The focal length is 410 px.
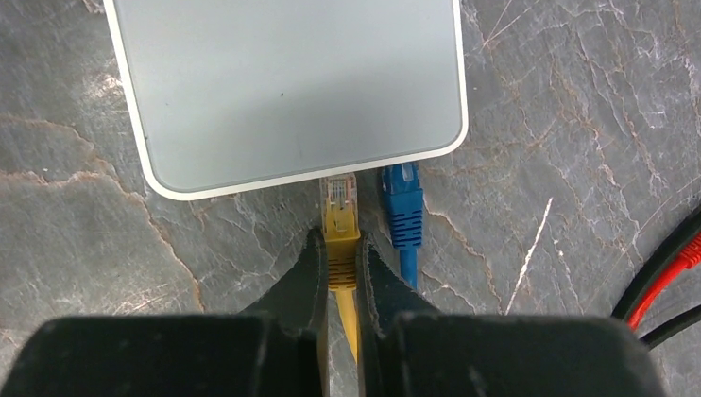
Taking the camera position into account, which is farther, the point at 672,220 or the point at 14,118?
the point at 672,220

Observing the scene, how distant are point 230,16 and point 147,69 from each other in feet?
0.087

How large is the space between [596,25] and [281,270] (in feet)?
0.549

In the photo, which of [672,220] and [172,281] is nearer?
[172,281]

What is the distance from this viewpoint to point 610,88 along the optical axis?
181 mm

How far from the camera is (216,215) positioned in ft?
0.469

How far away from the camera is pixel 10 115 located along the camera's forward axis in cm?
12.0

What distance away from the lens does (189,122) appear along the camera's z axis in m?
0.114

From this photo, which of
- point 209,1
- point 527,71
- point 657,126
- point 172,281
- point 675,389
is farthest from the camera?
point 675,389

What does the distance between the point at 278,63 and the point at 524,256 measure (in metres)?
0.136

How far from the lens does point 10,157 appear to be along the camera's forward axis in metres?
0.122

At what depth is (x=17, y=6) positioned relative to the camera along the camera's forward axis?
11.6cm

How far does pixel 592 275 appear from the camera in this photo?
19.8cm

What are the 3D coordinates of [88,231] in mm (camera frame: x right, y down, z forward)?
(-86, 11, 132)

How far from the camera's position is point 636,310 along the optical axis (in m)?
0.204

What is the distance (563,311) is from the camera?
0.197 metres

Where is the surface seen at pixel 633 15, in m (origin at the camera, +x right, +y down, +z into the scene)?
(0.125, -0.081, 0.177)

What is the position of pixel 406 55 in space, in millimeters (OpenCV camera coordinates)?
(18, -45, 127)

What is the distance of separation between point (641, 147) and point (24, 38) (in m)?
0.247

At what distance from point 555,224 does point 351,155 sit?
0.367 ft

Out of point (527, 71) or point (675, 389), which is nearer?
point (527, 71)

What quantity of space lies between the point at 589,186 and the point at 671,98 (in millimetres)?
60

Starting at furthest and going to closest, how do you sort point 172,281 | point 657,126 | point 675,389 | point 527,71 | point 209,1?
point 675,389 > point 657,126 > point 527,71 > point 172,281 > point 209,1
